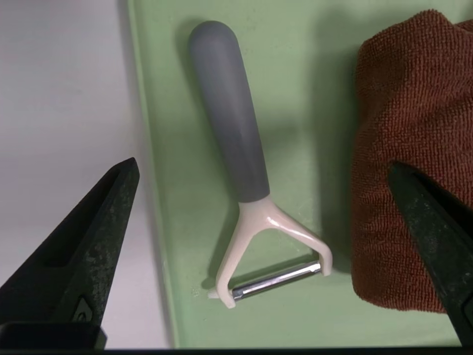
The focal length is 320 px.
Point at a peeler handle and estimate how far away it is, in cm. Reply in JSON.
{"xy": [213, 45], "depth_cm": 13.9}
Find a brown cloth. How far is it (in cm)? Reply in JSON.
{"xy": [454, 84], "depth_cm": 11.9}
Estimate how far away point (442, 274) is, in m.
0.089
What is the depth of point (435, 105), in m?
0.122
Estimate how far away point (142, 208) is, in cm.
17.0
